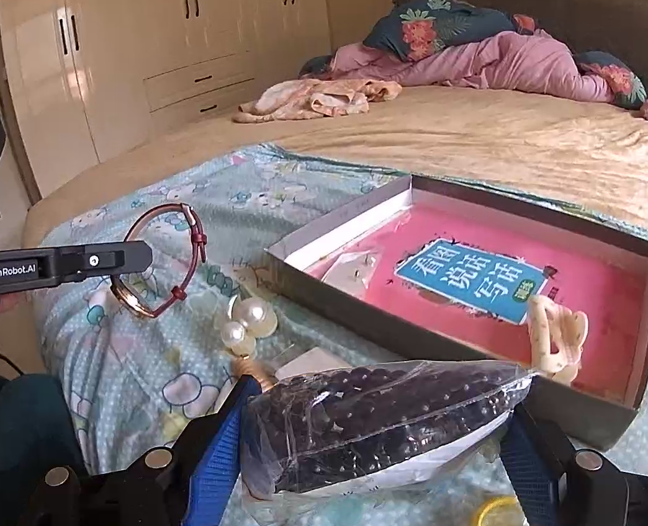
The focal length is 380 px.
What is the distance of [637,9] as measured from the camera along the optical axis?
104.5 cm

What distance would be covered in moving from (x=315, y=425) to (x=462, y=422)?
3.6 centimetres

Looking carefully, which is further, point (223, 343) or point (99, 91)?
point (99, 91)

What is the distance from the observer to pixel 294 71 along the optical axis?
263.5cm

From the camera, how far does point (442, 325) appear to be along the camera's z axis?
27.1cm

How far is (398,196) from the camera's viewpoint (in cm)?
44.1

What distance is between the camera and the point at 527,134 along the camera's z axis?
27.38 inches

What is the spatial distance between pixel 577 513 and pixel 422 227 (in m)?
0.37

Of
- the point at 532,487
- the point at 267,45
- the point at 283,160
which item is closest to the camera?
the point at 532,487

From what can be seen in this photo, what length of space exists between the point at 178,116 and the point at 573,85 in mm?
2114

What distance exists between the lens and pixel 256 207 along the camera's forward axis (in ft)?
1.64

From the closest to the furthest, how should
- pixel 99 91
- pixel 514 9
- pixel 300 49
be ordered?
pixel 514 9
pixel 99 91
pixel 300 49

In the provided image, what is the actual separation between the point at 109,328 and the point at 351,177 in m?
0.39

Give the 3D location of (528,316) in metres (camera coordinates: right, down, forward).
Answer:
(0.141, 0.036, 0.235)

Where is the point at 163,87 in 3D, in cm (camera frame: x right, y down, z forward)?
(-99.3, -105.5, 198.8)

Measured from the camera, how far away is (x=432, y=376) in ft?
0.30

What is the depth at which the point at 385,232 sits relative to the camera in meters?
0.41

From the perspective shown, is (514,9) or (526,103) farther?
(514,9)

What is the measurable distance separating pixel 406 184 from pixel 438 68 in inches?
46.84

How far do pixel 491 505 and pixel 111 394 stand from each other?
28.6 cm

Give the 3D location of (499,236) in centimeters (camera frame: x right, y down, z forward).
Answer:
(18.2, -2.9, 36.8)

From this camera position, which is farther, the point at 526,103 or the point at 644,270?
the point at 526,103

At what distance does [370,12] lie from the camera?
235.0cm
